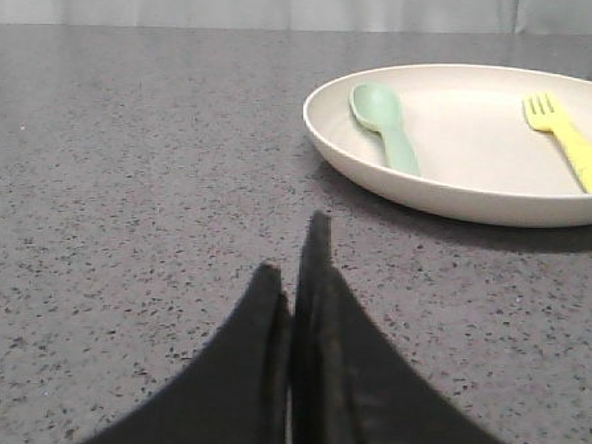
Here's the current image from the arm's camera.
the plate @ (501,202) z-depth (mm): 295
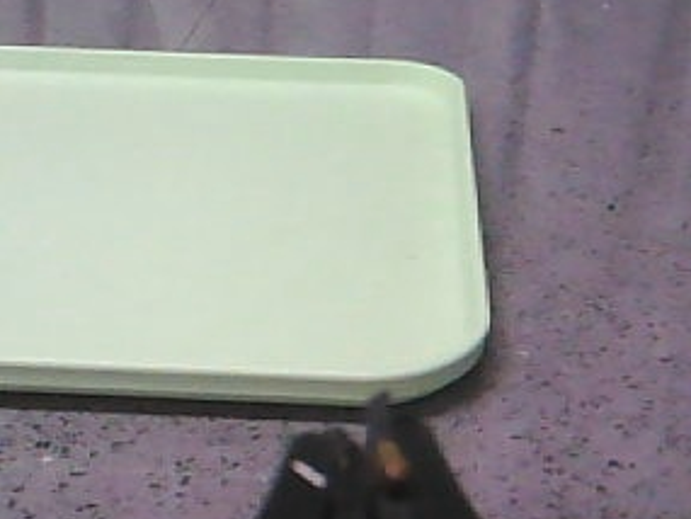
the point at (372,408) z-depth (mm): 289
